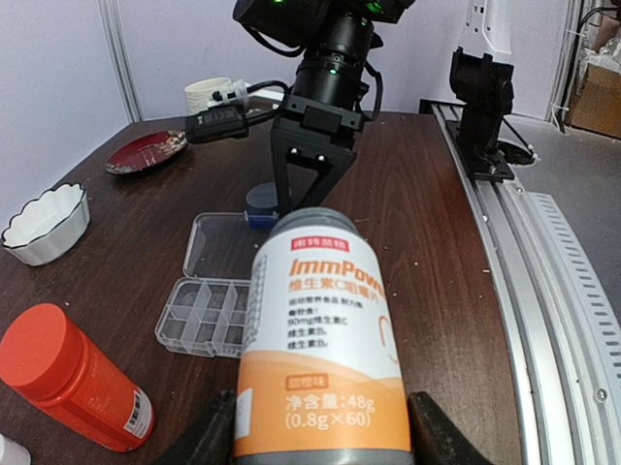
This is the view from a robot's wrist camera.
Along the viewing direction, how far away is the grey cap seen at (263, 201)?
Estimated at 0.345 m.
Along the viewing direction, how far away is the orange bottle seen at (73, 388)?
Estimated at 0.118 m.
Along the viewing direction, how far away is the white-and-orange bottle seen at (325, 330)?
Estimated at 0.083 m.
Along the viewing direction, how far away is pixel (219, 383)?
Estimated at 0.211 m.
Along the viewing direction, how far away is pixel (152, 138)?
Estimated at 0.535 m.
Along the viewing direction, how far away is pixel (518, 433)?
Estimated at 0.165 m.
